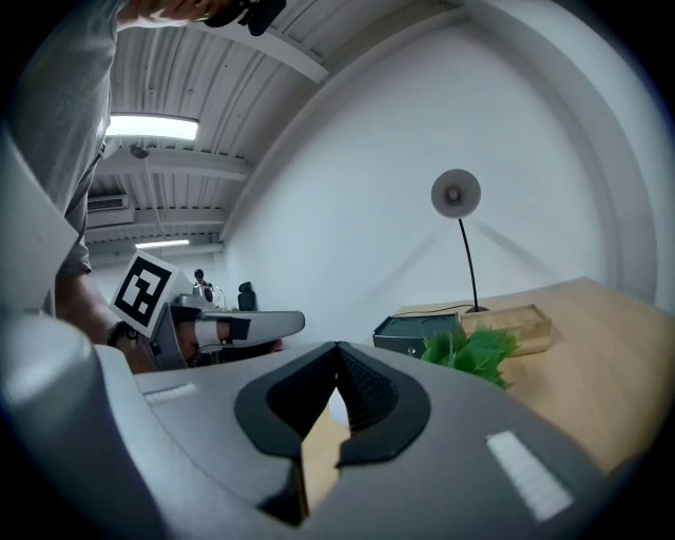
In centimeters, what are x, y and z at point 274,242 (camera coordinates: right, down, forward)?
(-71.0, -27.1, 171.8)

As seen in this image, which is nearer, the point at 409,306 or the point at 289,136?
the point at 409,306

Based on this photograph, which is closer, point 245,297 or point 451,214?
point 451,214

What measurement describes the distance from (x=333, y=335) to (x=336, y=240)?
791 mm

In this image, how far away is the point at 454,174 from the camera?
0.320 meters

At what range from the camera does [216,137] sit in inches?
51.87

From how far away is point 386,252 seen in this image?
91.9 centimetres

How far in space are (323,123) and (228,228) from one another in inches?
113.26

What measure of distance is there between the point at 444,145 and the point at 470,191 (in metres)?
0.531

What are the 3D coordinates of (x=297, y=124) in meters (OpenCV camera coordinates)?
(-0.392, -1.397, 1.243)

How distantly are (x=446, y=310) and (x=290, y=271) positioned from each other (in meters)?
1.372

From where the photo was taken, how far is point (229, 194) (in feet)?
8.307

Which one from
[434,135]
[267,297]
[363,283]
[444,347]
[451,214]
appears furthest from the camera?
[267,297]

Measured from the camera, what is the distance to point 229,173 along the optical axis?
167.8 centimetres

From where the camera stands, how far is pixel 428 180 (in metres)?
0.704

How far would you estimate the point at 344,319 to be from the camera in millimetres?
1191

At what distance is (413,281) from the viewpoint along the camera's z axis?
2.730 ft
